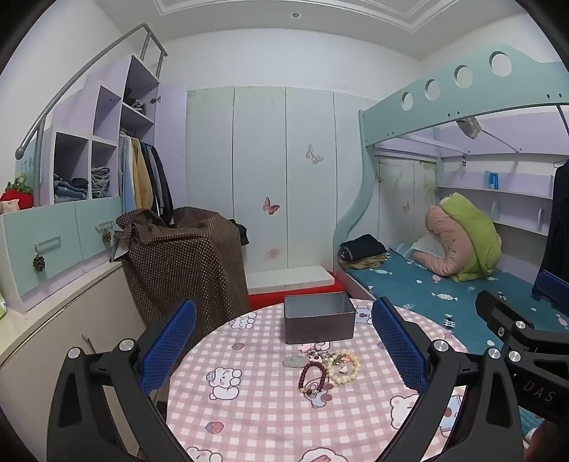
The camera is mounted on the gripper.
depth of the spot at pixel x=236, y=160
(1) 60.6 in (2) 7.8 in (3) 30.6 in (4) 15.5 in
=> (1) 60.6 in
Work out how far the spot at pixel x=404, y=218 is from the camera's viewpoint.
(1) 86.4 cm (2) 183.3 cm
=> (2) 183.3 cm
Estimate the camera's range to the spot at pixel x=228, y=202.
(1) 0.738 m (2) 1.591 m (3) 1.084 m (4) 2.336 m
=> (2) 1.591 m
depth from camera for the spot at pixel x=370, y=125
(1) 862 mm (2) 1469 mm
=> (2) 1469 mm
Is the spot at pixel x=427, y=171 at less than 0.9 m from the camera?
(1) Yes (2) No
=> (2) No
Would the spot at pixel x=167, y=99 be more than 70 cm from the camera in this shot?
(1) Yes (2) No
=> (1) Yes
